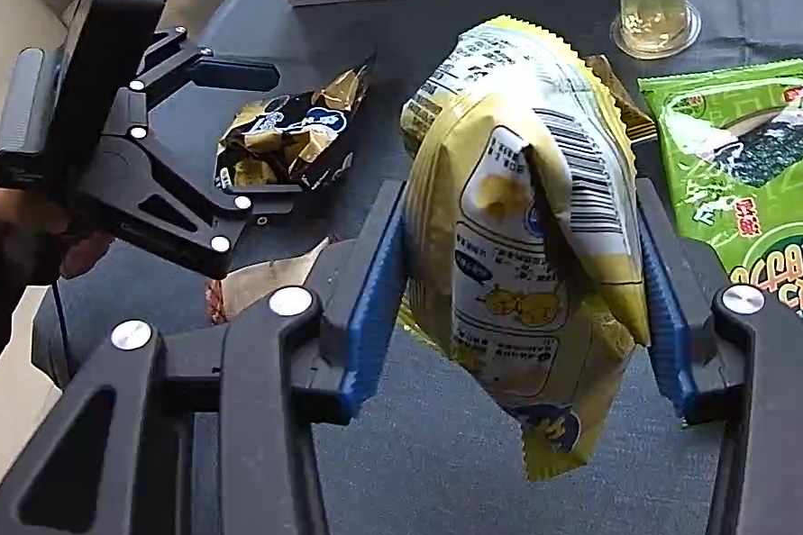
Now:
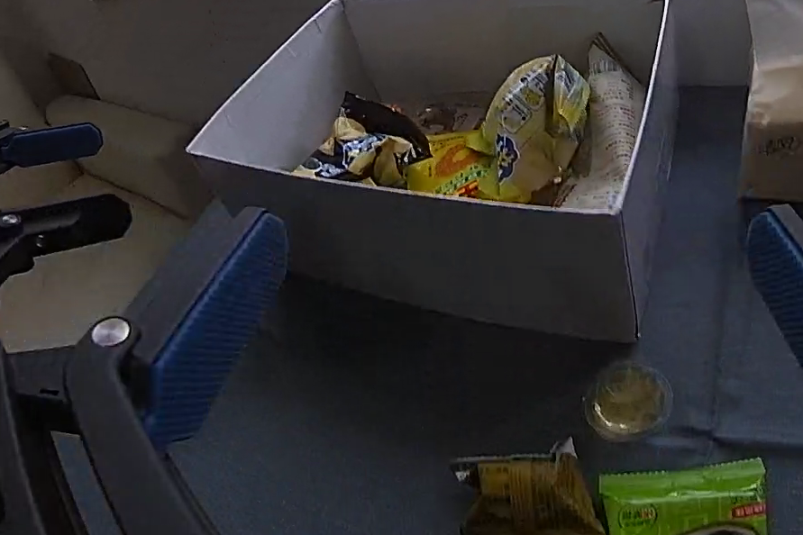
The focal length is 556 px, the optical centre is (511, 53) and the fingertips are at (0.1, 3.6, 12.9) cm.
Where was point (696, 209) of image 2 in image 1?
out of view
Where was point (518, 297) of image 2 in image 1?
out of view
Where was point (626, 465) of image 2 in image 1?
[665, 72]
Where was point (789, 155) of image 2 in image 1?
out of view
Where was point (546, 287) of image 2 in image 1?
out of view
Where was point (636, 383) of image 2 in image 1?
out of view
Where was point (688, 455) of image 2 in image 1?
[727, 62]
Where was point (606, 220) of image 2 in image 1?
out of view
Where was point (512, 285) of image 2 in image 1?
out of view
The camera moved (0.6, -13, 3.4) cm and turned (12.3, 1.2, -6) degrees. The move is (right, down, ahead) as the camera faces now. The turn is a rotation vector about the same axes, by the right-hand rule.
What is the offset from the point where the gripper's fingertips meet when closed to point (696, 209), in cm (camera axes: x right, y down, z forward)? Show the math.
In image 1: out of view, so can't triangulate
Depth ≈ 34.6 cm
Right of the camera ≈ 12.4 cm
Down from the camera ≈ 10.4 cm
From the fingertips = (right, down, depth) - fingertips = (12.4, 10.4, 34.6) - (0.1, 3.6, 12.9) = (12.3, 6.8, 21.7) cm
Between the fingers? no
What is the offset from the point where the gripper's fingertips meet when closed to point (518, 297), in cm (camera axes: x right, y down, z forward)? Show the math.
In image 1: out of view, so can't triangulate
Depth ≈ 27.7 cm
Right of the camera ≈ 0.4 cm
Down from the camera ≈ 13.1 cm
From the fingertips = (right, down, depth) - fingertips = (0.4, 13.1, 27.7) - (0.1, 3.6, 12.9) = (0.3, 9.5, 14.8) cm
Between the fingers? no
